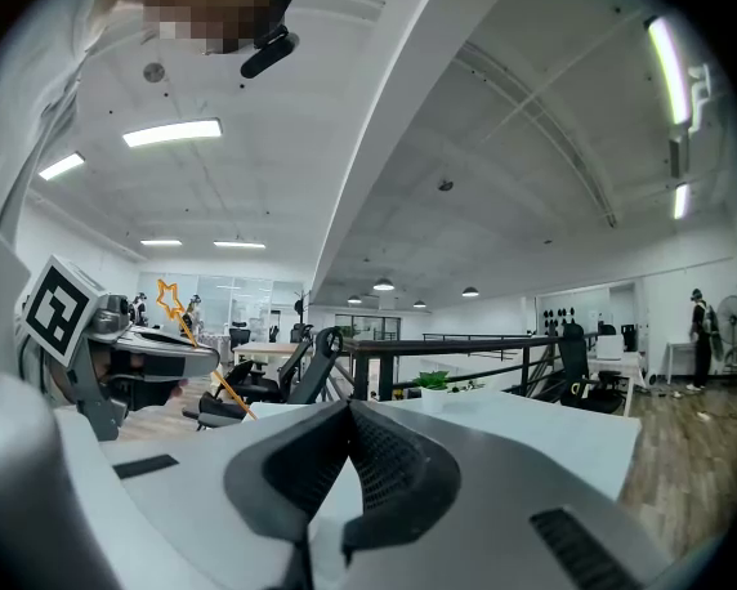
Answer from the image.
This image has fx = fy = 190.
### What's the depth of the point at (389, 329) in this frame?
6.06 m

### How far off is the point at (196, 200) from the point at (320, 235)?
2.98 m

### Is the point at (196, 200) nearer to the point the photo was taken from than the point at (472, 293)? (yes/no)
yes

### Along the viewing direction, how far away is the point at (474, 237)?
4.46 m

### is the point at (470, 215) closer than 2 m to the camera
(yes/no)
no

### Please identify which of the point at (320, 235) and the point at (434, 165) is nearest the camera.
the point at (434, 165)

